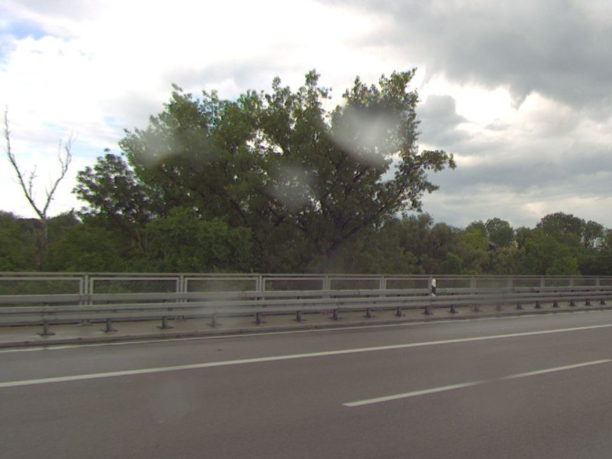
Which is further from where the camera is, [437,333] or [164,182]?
[164,182]

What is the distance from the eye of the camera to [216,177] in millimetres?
37112

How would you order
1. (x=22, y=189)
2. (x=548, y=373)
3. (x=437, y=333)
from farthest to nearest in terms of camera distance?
(x=22, y=189), (x=437, y=333), (x=548, y=373)

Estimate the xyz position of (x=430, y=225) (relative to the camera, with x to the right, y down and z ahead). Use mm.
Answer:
(12243, -392, 61209)

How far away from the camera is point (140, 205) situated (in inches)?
1847

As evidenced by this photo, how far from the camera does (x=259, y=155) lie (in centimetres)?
3863

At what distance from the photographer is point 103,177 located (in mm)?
49410

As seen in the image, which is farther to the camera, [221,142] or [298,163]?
[221,142]

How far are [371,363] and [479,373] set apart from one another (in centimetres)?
192

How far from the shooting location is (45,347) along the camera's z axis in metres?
13.0

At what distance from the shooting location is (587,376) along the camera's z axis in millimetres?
8642

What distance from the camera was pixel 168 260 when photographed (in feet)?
96.9

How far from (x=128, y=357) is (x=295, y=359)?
293cm

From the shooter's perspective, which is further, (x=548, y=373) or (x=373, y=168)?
(x=373, y=168)

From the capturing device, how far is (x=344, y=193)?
1401 inches

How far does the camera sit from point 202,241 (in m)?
29.0

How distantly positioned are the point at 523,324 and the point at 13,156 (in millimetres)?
35077

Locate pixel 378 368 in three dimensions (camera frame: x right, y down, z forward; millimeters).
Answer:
(1153, 2092, 9720)

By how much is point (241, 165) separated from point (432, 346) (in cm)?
2465

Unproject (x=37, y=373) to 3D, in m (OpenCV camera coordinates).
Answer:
(-3.85, 2.02, 9.38)

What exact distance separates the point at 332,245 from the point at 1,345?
24.5 m

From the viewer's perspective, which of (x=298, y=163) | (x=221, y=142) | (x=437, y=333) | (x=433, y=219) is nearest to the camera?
(x=437, y=333)

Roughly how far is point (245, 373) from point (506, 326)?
10099 millimetres
